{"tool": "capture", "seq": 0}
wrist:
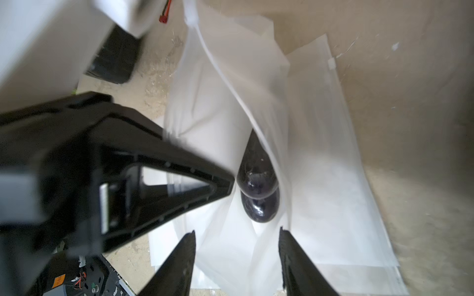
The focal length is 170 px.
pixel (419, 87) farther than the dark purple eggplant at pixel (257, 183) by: 5.1 cm
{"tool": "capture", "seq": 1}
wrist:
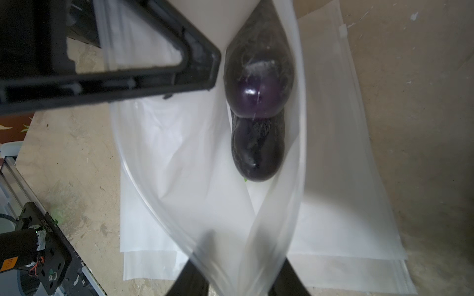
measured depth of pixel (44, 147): 39.8 cm
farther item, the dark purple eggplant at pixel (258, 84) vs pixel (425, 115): Pixel (425, 115)
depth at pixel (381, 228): 15.4 cm
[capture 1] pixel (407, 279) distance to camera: 14.4 cm
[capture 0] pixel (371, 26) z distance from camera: 19.9 cm
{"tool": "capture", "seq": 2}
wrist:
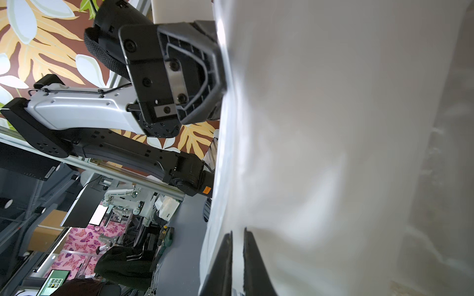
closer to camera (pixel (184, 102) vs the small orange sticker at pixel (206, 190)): Pixel (184, 102)
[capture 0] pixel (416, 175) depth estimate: 17.1 cm
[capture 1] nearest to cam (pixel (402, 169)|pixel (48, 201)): Pixel (402, 169)
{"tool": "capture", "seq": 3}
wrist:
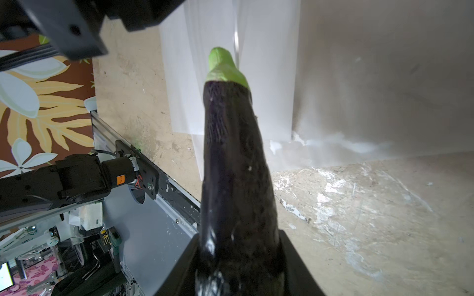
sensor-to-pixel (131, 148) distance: 43.2 cm
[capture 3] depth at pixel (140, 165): 40.1 cm
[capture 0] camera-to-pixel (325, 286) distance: 6.1 cm
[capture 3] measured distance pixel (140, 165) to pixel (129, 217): 23.6 cm
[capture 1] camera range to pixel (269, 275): 7.0 cm
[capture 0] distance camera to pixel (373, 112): 19.0 cm
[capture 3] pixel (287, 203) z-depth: 20.8 cm
